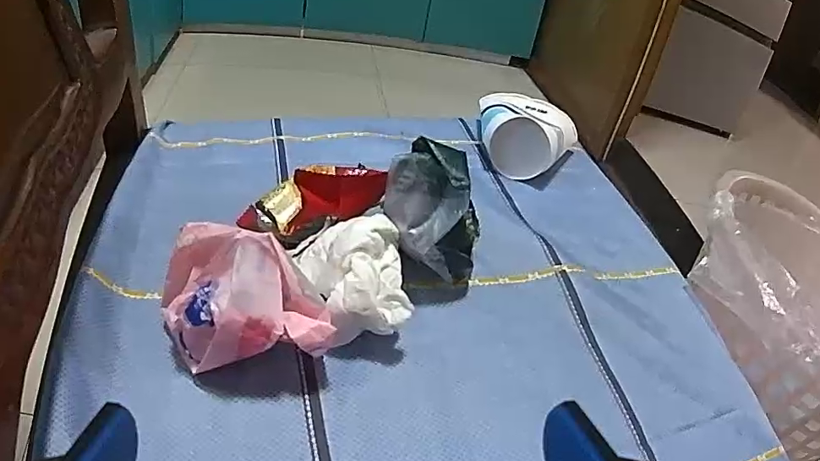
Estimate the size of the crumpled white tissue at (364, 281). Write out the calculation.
Actual size ≈ 5.9 cm
Edge pixels: (334, 225), (393, 333)
Size in the image = √((393 − 334)² + (333 − 225)²) = 123 px
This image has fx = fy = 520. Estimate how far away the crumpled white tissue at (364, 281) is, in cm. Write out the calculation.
Distance = focal length × actual size ÷ size in the image = 520 × 5.9 ÷ 123 = 24.9 cm
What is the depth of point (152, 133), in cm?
37.0
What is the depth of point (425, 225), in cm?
26.7
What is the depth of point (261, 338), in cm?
21.2
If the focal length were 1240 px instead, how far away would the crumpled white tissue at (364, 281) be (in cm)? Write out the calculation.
Distance = focal length × actual size ÷ size in the image = 1240 × 5.9 ÷ 123 = 59.5 cm
